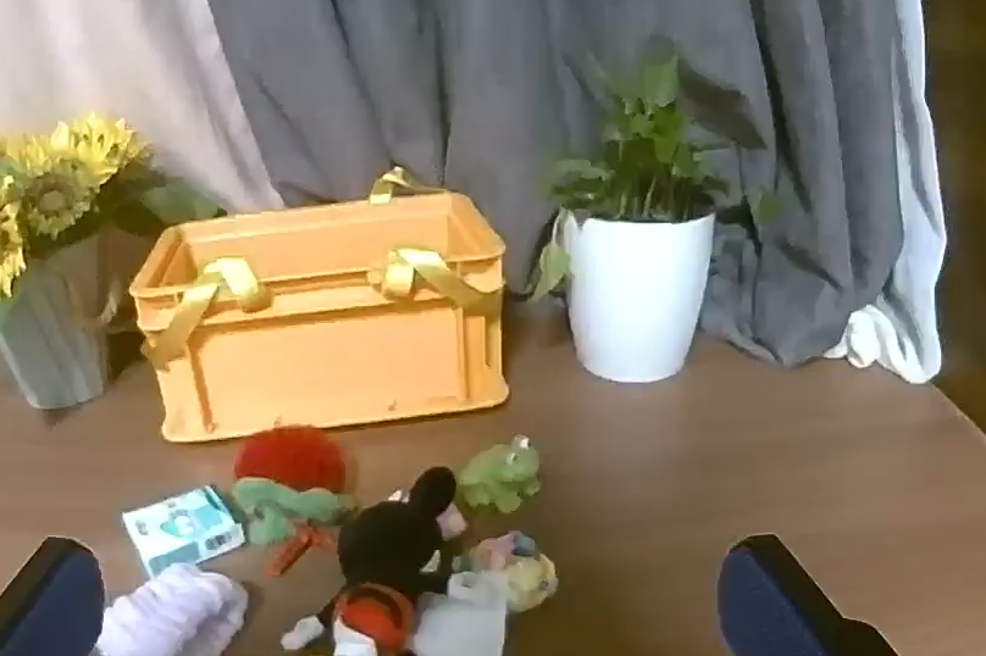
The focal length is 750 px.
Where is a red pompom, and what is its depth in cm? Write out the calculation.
Pixel: (288, 457)
Opposite edges: (236, 454), (346, 462)
Span in pixels = √((346 - 236)² + (462 - 454)²) = 110 px
Actual span ≈ 7.7 cm
Depth = focal length · actual span / span in pixels = 750 · 7.7 / 110 = 52.5 cm
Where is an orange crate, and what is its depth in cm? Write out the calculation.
Pixel: (332, 322)
Opposite edges: (140, 328), (506, 283)
Span in pixels = √((506 - 140)² + (328 - 283)²) = 369 px
Actual span ≈ 28.5 cm
Depth = focal length · actual span / span in pixels = 750 · 28.5 / 369 = 57.9 cm
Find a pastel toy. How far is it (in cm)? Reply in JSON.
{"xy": [514, 567], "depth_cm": 40.6}
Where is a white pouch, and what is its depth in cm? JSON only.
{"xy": [466, 639], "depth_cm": 37.4}
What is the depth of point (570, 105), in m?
0.767
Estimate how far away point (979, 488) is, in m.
0.454
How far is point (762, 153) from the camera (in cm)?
64.7
